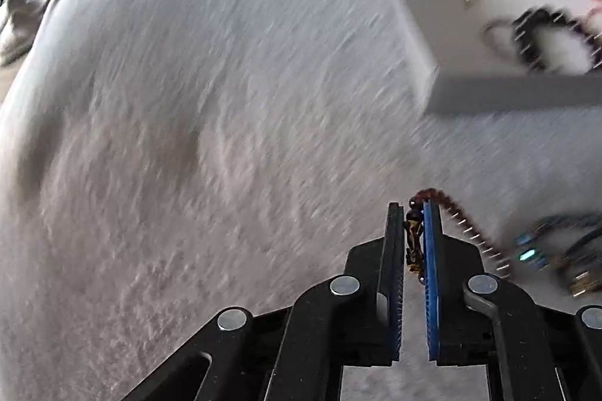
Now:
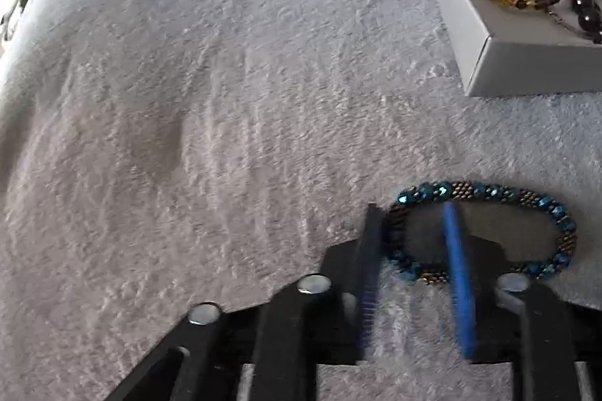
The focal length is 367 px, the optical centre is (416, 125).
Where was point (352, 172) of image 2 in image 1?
[332, 172]
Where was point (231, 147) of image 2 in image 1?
[239, 156]
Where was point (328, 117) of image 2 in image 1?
[314, 132]
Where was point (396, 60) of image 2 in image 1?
[367, 87]
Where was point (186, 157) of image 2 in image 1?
[203, 163]
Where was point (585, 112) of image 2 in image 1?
[521, 125]
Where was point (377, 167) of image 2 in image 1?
[351, 169]
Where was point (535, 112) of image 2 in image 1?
[477, 127]
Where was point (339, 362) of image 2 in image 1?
on the gripper
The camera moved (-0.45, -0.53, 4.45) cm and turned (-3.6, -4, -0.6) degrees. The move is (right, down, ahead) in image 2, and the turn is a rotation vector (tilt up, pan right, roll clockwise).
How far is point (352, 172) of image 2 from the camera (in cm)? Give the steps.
In image 1: (332, 172)
Lens distortion: small
Without the rotation = (332, 172) rotated by (3.6, 4, 0.6) degrees = (359, 148)
Disparity in y = 148 - 172 = -24 px
Pixels from centre = 148 - 125 = 23 px
Depth = (focal length × move down - pixels from centre × move ahead) / disparity = (367 × (-0.53) - 23 × 4.45) / (-24) = (-194.51 - 102.35) / (-24) = -296.86 / (-24) = 12.4 cm
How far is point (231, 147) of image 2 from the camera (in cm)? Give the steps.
In image 1: (239, 156)
Lens distortion: too large to triangulate
Estimated depth ≈ 12.7 cm
